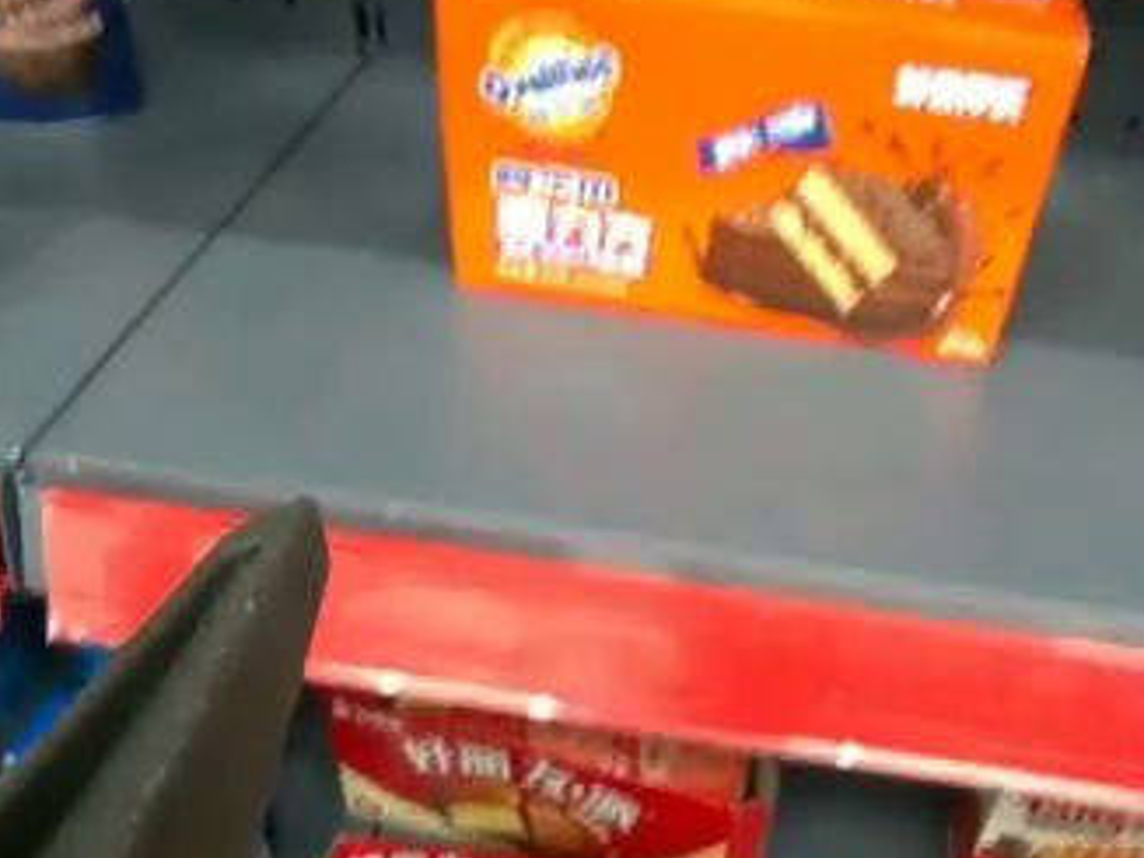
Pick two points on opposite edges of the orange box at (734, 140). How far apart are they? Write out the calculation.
Physical size ≈ 17.2 cm
Edge pixels: (441, 104), (1052, 181)
Size in the image = √((1052 − 441)² + (181 − 104)²) = 616 px
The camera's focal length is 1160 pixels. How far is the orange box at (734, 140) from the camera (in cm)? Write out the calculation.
Distance from the camera = focal length × physical size ÷ size in the image = 1160 × 17.2 ÷ 616 = 32.4 cm
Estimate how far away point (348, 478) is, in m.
0.304
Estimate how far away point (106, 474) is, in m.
0.302
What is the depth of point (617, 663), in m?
0.302
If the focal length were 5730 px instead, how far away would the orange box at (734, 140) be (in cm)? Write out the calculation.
Distance from the camera = focal length × physical size ÷ size in the image = 5730 × 17.2 ÷ 616 = 160.0 cm
